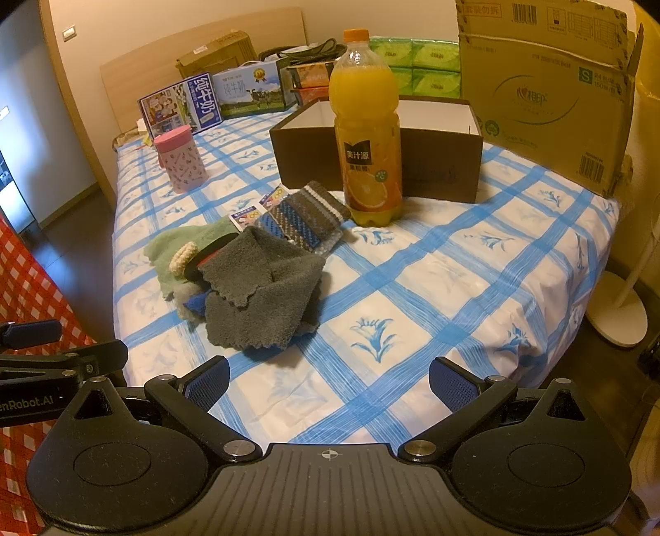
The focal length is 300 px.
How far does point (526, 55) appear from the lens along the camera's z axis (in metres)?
0.384

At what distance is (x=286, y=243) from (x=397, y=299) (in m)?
0.144

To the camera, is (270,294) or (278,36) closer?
(270,294)

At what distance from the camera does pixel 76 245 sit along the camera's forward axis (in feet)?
5.597

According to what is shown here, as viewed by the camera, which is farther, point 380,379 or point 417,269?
point 417,269

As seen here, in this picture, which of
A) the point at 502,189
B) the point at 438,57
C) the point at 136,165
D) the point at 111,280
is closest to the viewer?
the point at 502,189

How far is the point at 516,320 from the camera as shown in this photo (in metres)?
0.292

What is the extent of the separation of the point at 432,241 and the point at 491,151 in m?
0.378

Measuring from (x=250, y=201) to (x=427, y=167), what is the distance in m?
0.308

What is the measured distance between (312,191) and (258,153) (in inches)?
14.57

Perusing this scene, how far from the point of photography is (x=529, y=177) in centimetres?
48.9

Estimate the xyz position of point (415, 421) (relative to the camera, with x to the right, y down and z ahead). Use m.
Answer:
(0.072, 0.116, 0.237)

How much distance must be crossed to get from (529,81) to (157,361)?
79.1cm

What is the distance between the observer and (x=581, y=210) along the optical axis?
0.402 m

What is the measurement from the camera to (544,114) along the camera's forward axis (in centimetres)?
44.1

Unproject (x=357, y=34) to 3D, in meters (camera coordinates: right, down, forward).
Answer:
(0.033, -0.291, 0.269)

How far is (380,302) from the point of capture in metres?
0.336

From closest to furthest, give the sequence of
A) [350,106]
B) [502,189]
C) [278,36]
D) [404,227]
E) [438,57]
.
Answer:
[350,106] → [404,227] → [502,189] → [438,57] → [278,36]

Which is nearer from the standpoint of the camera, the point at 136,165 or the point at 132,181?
the point at 132,181

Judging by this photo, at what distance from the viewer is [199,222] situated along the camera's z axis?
0.507m

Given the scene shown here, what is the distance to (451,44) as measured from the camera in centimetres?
53.2

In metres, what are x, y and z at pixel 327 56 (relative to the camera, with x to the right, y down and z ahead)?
(-0.013, -1.246, 1.348)

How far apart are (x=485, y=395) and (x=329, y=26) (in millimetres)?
2080
